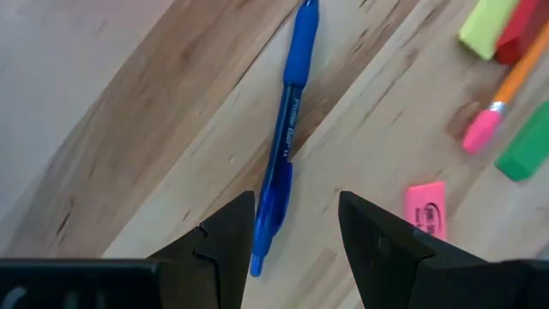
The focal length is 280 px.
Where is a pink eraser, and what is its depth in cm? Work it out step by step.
Location: (424, 198)
Opposite edges: (405, 212), (445, 210)
Span in pixels = √((445 − 405)² + (212 − 210)²) = 40 px
Actual span ≈ 2.3 cm
Distance from the camera = focal length × actual span / span in pixels = 280 × 2.3 / 40 = 16.1 cm
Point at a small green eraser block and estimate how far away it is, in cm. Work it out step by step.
Location: (483, 28)
Opposite edges: (470, 15), (502, 30)
Span in pixels = √((502 − 470)² + (30 − 15)²) = 35 px
Actual span ≈ 1.9 cm
Distance from the camera = focal length × actual span / span in pixels = 280 × 1.9 / 35 = 15.2 cm
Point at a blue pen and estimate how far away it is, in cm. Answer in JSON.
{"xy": [277, 181], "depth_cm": 13.9}
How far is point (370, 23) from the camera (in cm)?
13.8
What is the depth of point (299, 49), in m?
0.130
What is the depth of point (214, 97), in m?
0.132
